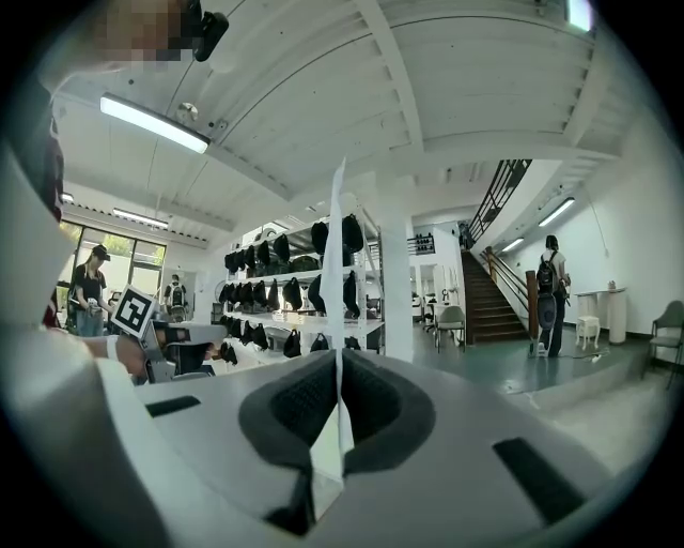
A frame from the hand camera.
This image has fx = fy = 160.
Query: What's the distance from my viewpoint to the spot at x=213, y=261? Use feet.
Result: 13.3 feet.
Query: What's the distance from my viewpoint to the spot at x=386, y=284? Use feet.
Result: 4.5 feet.
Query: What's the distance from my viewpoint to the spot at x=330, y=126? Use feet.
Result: 4.2 feet.
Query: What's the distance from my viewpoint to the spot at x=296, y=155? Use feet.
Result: 5.4 feet.
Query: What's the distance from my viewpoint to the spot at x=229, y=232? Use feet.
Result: 10.8 feet.
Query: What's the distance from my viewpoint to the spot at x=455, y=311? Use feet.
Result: 7.0 feet.
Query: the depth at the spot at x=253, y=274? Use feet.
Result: 5.9 feet.
